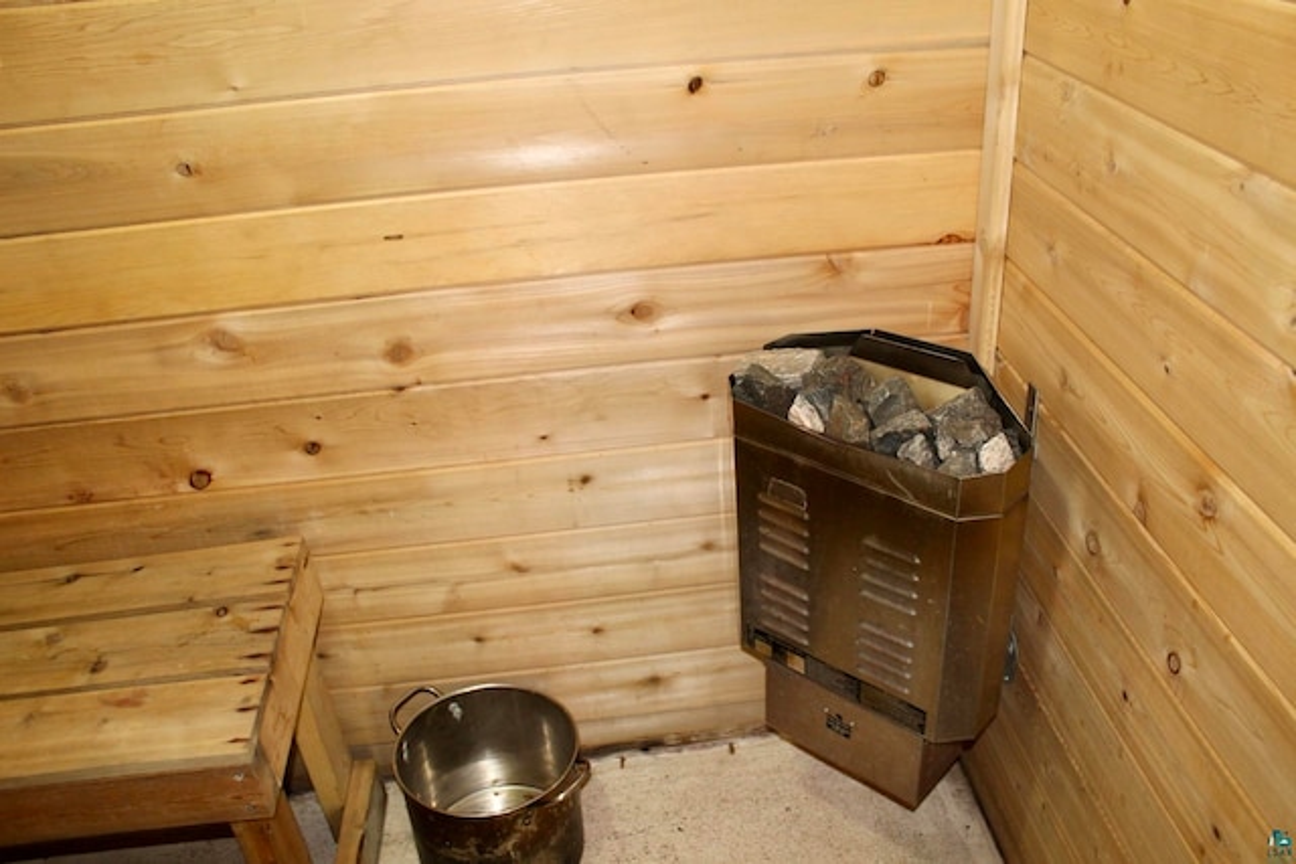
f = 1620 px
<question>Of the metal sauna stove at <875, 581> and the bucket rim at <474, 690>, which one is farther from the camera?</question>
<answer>bucket rim</answer>
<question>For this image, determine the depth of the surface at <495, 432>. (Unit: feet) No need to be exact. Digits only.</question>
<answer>8</answer>
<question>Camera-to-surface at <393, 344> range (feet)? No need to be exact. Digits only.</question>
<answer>7</answer>
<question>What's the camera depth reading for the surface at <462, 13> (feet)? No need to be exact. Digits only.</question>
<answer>7</answer>
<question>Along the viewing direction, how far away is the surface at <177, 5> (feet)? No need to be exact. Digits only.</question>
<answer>7</answer>
